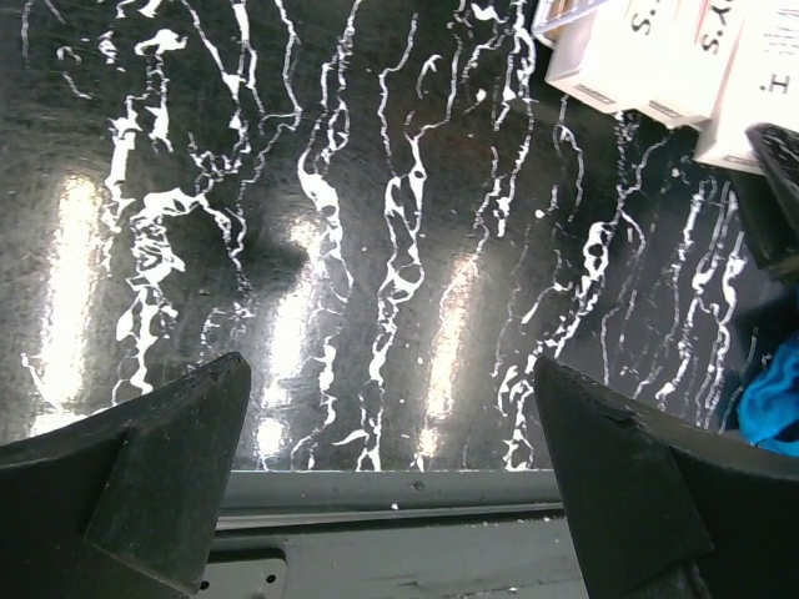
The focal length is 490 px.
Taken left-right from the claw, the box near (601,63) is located 11.7 cm right.
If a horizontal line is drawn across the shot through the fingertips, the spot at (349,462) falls below it.
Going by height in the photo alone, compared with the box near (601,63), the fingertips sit lower.
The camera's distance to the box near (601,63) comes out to 28.1 cm.
